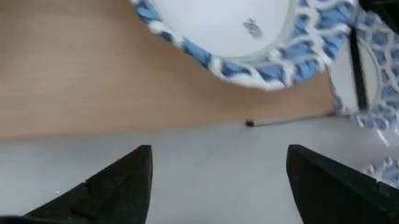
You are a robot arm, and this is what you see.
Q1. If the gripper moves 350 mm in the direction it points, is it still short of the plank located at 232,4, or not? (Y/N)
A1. N

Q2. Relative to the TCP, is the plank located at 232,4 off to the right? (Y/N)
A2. Y

